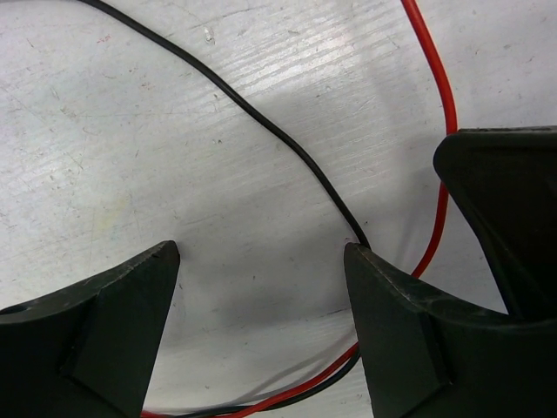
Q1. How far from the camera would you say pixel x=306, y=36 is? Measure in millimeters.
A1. Roughly 127 mm from the viewpoint.

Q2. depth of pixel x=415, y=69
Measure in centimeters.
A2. Approximately 12.9 cm.

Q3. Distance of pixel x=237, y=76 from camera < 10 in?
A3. Yes

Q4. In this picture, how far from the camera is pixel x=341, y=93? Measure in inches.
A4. Its depth is about 5.2 in.

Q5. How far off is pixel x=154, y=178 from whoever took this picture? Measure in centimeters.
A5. It's 14.5 cm away.

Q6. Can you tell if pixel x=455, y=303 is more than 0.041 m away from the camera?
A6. Yes

